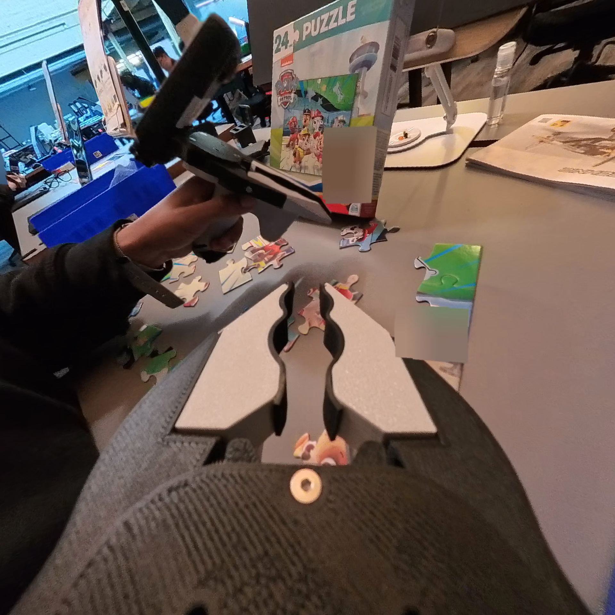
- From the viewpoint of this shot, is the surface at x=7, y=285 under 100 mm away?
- No
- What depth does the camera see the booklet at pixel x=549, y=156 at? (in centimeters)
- Approximately 29.7 cm
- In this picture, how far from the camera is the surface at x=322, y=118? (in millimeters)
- Approximately 322 mm
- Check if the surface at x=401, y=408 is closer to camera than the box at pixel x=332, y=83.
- Yes
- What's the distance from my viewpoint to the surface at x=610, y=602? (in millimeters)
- Approximately 110 mm
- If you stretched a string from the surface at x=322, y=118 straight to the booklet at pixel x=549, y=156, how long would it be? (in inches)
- Approximately 10.5 in
